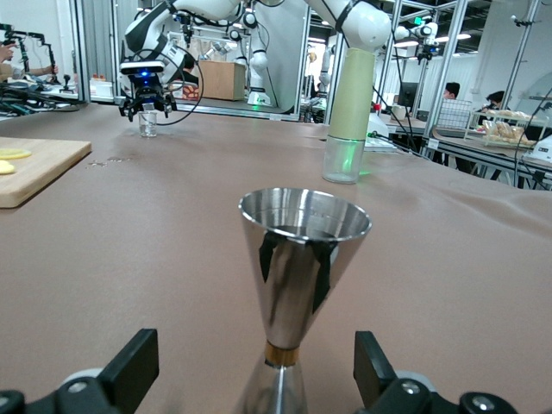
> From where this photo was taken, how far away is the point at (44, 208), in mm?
Looks like 377 millimetres.
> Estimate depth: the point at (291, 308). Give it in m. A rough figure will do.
Approximately 0.12 metres.
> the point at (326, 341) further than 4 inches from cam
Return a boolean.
True
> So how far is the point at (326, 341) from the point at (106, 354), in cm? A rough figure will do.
Looks like 13 centimetres.
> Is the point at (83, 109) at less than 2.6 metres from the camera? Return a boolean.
True
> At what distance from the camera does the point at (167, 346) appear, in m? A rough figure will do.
Estimated at 0.20 metres.
